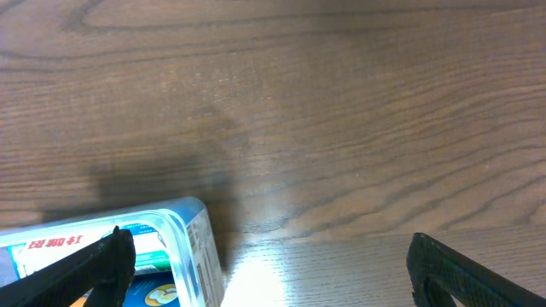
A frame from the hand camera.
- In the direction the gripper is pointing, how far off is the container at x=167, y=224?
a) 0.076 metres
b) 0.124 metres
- a)
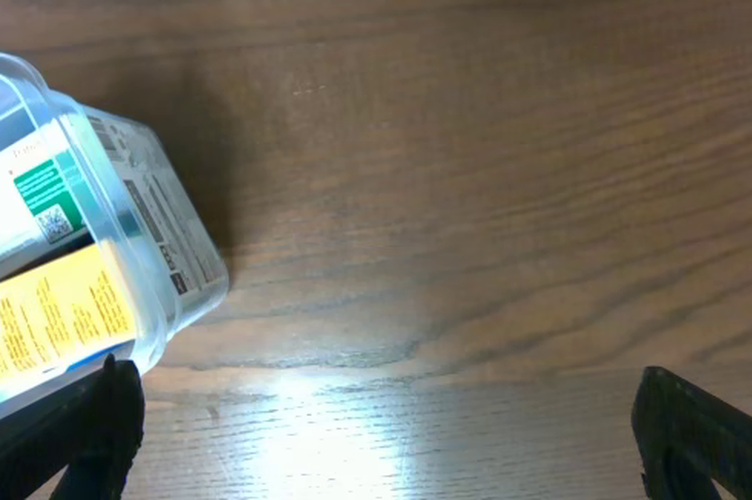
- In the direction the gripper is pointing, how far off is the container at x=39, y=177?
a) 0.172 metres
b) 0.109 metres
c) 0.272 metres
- b)
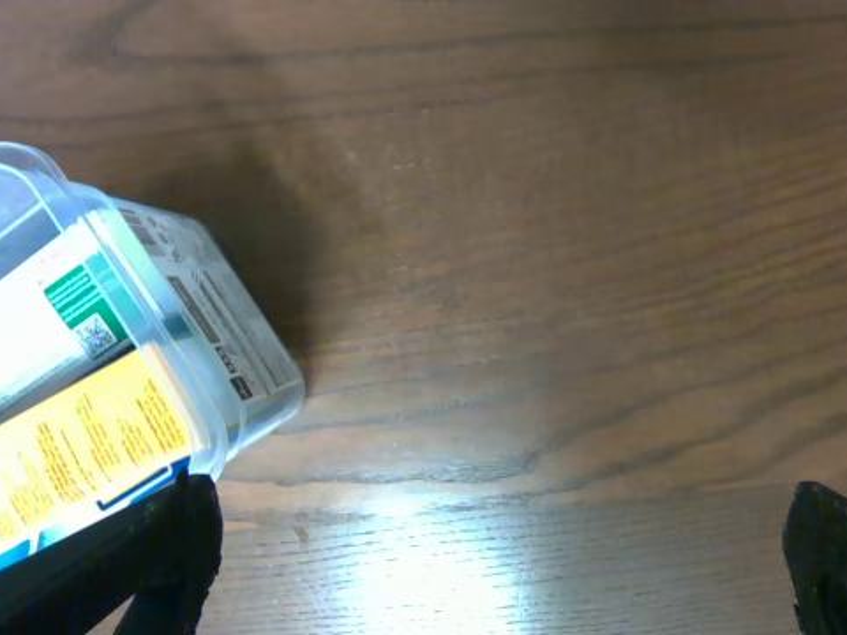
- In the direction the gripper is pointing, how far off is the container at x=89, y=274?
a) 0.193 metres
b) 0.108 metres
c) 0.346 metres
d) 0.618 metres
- b)
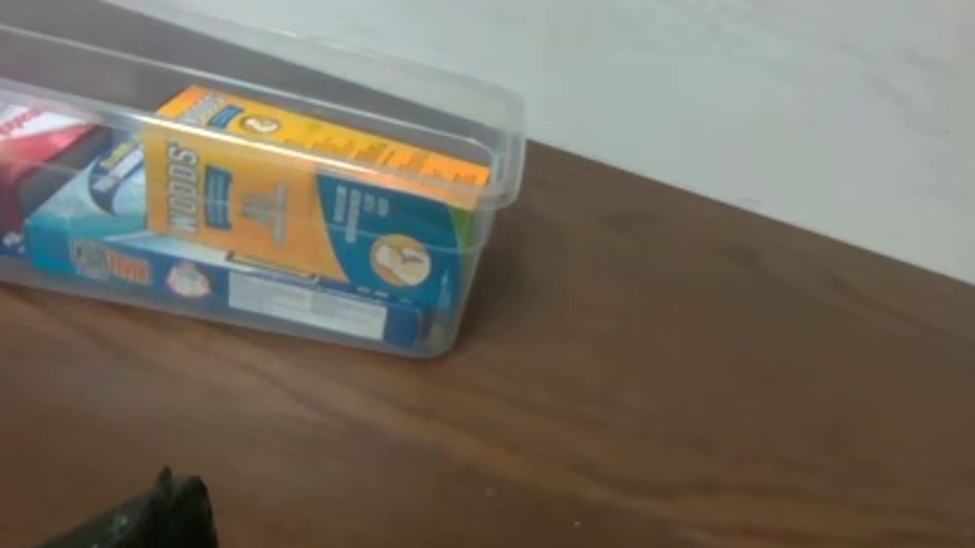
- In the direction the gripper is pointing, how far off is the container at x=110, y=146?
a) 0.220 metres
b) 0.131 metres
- a)
